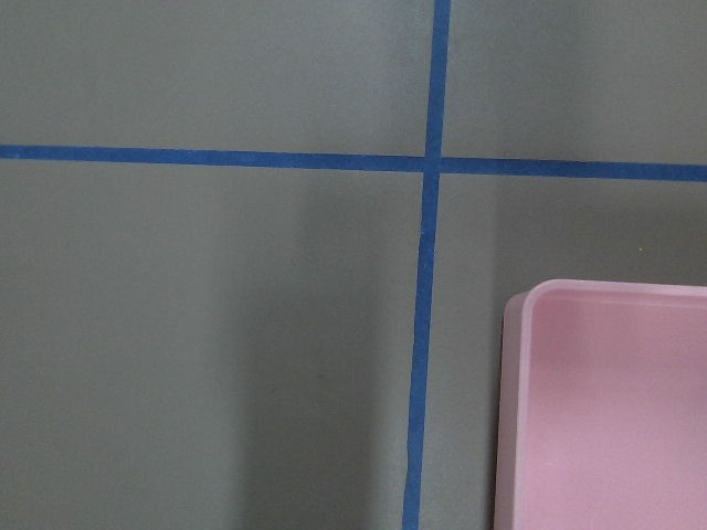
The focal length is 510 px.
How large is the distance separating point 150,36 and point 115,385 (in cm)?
24.0

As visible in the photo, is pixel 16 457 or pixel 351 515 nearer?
pixel 351 515

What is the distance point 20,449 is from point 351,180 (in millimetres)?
297

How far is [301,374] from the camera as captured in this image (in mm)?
332

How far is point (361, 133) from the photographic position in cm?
33.0

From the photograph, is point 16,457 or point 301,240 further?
point 16,457

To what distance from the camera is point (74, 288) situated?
35.2 centimetres

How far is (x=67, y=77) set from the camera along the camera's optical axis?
356 mm

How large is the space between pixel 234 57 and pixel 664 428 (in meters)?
0.356

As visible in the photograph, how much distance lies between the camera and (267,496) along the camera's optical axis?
1.093 ft

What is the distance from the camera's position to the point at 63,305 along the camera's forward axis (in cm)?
35.3

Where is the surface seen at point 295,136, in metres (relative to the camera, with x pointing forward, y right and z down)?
(0.335, -0.039, -0.083)

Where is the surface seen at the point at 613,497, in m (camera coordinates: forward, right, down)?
(0.305, 0.155, 0.140)

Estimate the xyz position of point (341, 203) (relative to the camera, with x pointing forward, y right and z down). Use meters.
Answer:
(0.331, -0.008, -0.039)

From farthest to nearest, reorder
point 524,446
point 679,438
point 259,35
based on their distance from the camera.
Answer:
point 259,35 > point 679,438 > point 524,446

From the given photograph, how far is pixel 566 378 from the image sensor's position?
31.0 cm

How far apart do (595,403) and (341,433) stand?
0.515 ft

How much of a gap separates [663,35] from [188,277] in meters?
0.335

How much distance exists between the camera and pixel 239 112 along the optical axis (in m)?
0.340

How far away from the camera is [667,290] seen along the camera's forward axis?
0.683 ft

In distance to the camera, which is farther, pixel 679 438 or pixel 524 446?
pixel 679 438

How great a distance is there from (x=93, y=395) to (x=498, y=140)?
0.318 metres

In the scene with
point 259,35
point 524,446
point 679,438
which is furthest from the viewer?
point 259,35
